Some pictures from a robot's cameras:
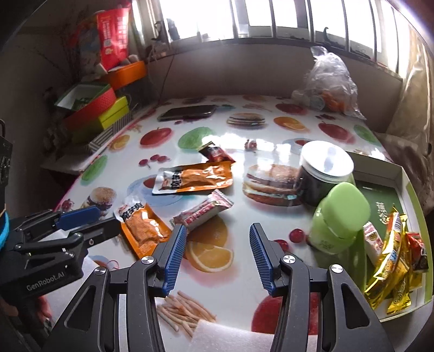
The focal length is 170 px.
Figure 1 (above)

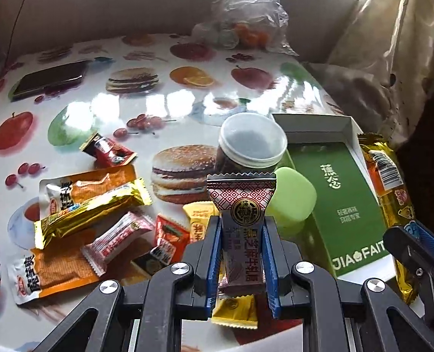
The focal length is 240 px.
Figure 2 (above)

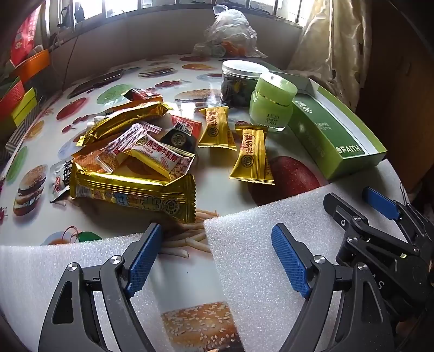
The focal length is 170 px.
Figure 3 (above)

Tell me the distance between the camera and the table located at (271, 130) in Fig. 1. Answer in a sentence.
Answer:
The estimated depth of the table located at (271, 130) in Fig. 1 from the camera is 32.9 cm.
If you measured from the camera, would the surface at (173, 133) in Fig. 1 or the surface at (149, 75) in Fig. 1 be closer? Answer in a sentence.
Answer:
Out of the surface at (173, 133) in Fig. 1 and the surface at (149, 75) in Fig. 1, closest to the camera is the surface at (173, 133) in Fig. 1.
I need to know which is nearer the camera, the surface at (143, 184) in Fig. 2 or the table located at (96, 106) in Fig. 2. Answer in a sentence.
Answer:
Of the surface at (143, 184) in Fig. 2 and the table located at (96, 106) in Fig. 2, nearest the camera position is the surface at (143, 184) in Fig. 2.
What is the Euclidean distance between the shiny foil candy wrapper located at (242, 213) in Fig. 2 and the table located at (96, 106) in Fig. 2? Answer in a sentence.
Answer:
The distance separating the shiny foil candy wrapper located at (242, 213) in Fig. 2 and the table located at (96, 106) in Fig. 2 is roughly 30.5 cm.
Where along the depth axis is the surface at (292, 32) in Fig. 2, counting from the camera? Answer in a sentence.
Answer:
Relative to the camera, the surface at (292, 32) in Fig. 2 sits at a depth of 58.7 cm.
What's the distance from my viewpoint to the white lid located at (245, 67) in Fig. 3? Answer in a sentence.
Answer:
The scene depth at the white lid located at (245, 67) in Fig. 3 is 19.1 cm.
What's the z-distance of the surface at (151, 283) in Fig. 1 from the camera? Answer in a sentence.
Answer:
Seen from the camera, the surface at (151, 283) in Fig. 1 lies at a depth of 6.4 cm.
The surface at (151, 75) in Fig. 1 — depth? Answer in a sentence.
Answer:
Measured from the camera, the surface at (151, 75) in Fig. 1 is 56.1 cm away.
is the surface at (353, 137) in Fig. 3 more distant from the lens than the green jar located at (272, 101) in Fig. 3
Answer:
yes
